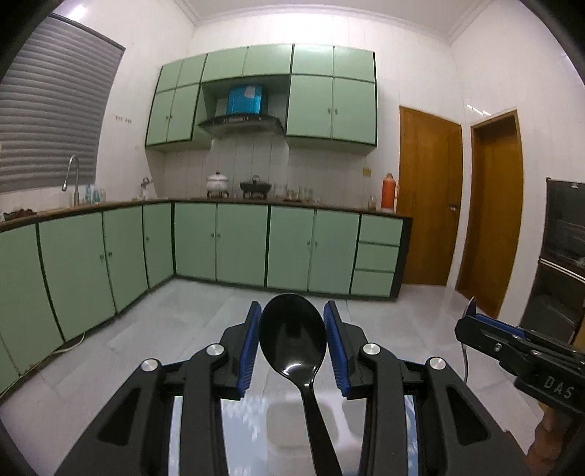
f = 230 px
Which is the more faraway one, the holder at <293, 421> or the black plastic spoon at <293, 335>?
holder
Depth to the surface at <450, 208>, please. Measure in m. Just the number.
2.10
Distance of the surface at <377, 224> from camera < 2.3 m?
yes
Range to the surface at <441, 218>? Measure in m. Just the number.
2.14
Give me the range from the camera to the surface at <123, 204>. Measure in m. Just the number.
1.20
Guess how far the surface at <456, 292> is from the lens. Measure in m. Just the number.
2.11
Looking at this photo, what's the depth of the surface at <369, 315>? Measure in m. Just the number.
1.61
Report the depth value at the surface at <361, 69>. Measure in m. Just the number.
1.49
